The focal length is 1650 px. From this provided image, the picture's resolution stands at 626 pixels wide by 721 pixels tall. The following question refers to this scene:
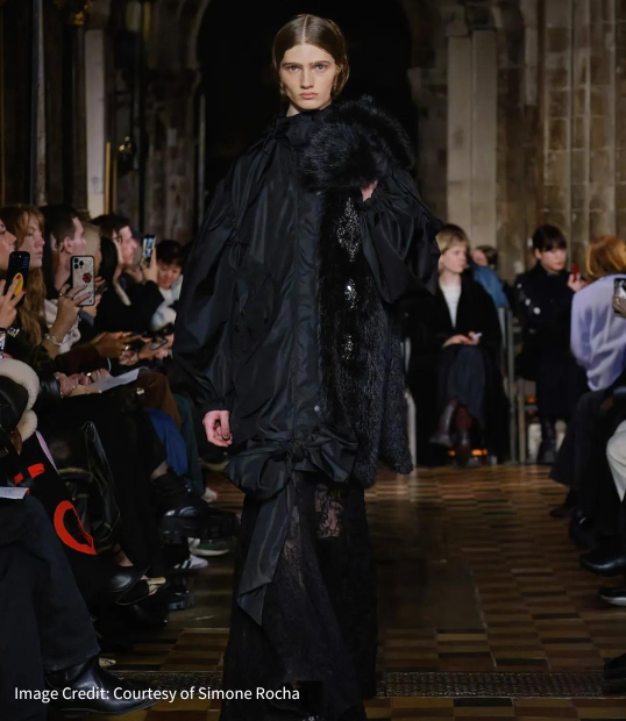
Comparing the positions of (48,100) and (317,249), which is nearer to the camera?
(317,249)

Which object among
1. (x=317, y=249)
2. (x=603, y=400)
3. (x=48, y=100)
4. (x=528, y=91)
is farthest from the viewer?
(x=528, y=91)

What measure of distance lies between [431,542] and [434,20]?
16.9 meters

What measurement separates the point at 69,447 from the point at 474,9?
16.7 meters

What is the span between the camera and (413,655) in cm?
538

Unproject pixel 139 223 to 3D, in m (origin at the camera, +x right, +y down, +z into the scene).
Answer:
(-2.42, -1.90, 22.94)

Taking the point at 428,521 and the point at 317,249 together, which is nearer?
the point at 317,249

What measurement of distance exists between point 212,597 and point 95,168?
1131 centimetres

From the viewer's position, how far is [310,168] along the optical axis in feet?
13.9

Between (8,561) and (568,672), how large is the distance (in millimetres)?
1864

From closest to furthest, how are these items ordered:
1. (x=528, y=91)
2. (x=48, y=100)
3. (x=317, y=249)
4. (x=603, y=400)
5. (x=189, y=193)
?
(x=317, y=249)
(x=603, y=400)
(x=48, y=100)
(x=528, y=91)
(x=189, y=193)

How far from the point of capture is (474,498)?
967 centimetres

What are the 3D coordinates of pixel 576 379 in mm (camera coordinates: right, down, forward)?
(1667, 121, 10430)

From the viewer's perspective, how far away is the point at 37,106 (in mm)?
9172

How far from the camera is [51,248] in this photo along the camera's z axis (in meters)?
7.39

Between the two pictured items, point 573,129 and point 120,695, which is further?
point 573,129

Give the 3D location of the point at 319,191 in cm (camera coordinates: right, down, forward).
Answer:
(2, -44, 424)

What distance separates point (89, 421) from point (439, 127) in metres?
18.8

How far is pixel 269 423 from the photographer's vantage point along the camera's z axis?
13.6 ft

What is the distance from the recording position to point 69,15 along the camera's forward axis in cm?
1346

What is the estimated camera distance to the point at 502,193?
828 inches

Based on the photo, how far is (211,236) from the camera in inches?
167

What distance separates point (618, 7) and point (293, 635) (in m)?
11.9
